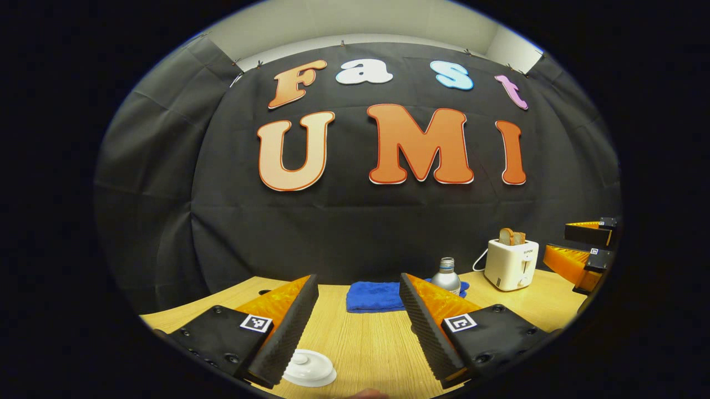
The surface at (451, 274) and the surface at (266, 309) are 11.7 in apart.
From where the picture was taken, the bottle at (446, 274) is about 10.3 in away.
Comparing how far the surface at (266, 309) and the surface at (271, 150) are from the camera, the farther is the surface at (271, 150).
The distance separating the bottle at (446, 274) and the surface at (271, 150) is roughly 27.2 in.
The estimated depth of the surface at (339, 77) from the camera is 21.8 in.
Between the surface at (451, 274) and the surface at (327, 106), the object deeper in the scene is the surface at (327, 106).
Relative to the camera, the surface at (273, 284) sits at a depth of 22.3 in.
Seen from the camera, the surface at (398, 224) lies at a depth of 22.1 in.
